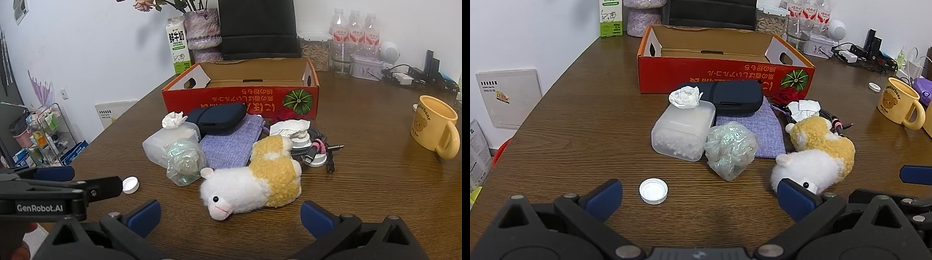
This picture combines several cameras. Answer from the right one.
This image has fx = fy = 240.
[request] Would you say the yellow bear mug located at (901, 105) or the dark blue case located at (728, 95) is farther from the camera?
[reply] That would be the yellow bear mug.
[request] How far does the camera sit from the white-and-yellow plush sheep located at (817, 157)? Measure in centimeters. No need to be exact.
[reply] It's 25 cm away.
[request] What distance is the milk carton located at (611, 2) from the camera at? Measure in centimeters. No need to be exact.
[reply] Looks like 65 cm.
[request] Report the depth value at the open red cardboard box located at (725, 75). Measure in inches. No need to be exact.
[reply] I'd say 17 in.
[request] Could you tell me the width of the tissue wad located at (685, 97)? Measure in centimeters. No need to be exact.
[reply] Just about 4 cm.
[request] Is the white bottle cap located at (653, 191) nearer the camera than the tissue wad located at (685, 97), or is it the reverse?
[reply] The nearer one is the white bottle cap.
